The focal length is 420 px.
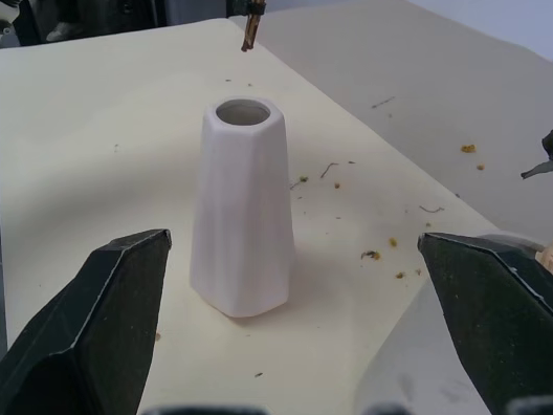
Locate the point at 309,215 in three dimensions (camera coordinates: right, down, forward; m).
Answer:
(0.029, 0.007, 0.371)

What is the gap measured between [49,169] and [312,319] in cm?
29.5

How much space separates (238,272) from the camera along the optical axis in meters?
0.264

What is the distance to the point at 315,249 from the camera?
1.115ft

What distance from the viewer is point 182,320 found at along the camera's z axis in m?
0.283

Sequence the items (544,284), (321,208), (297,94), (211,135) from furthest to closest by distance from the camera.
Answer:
(297,94)
(321,208)
(211,135)
(544,284)

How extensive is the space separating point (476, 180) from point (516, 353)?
0.388m

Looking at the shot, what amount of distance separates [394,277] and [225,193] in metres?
0.164

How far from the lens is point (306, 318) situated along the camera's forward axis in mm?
292

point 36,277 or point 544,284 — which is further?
point 36,277

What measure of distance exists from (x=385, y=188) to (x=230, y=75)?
0.291 meters

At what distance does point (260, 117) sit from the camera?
232 mm

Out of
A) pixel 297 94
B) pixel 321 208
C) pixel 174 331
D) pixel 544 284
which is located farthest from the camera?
pixel 297 94

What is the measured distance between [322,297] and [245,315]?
0.193ft

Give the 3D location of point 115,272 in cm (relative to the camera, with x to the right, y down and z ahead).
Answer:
(-2.8, 1.1, 7.1)

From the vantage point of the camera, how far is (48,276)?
0.996ft

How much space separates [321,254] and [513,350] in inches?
10.41

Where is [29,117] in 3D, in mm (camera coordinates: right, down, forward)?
(-288, -104, 466)

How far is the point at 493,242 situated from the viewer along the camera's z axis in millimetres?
86

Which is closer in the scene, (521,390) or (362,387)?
(521,390)

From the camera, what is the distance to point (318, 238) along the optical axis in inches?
13.76

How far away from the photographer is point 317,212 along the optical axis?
37.4 centimetres

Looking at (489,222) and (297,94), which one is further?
(297,94)
